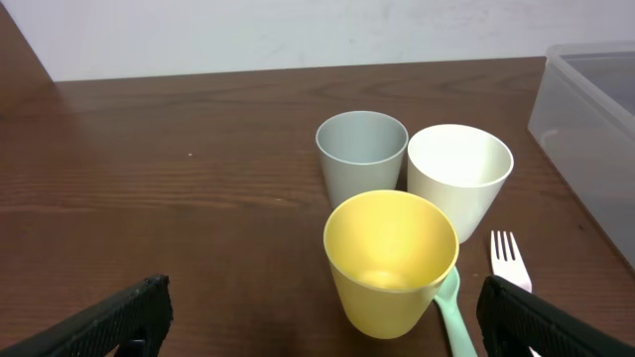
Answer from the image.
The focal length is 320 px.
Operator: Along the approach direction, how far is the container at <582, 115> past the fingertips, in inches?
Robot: 8.7
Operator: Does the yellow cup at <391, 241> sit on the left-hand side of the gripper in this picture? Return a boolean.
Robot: false
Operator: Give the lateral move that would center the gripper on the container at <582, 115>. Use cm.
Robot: right 24.4
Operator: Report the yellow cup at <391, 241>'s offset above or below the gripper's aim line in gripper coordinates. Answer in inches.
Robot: down 2.9
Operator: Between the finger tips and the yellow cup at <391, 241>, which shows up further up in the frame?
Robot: the yellow cup at <391, 241>
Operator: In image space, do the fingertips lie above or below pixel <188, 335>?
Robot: above
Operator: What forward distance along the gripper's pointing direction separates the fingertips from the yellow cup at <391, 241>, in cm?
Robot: 12.3
